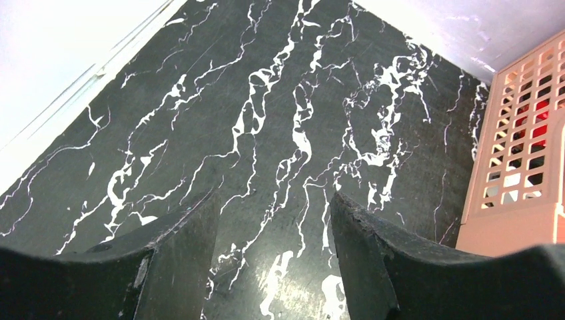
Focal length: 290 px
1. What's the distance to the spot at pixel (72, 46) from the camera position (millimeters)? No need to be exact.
237 millimeters
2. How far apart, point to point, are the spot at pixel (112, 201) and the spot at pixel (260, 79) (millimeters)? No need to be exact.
176 millimeters
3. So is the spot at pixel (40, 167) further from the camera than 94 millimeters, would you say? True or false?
True
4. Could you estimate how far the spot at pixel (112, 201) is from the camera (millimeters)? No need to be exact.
217 millimeters
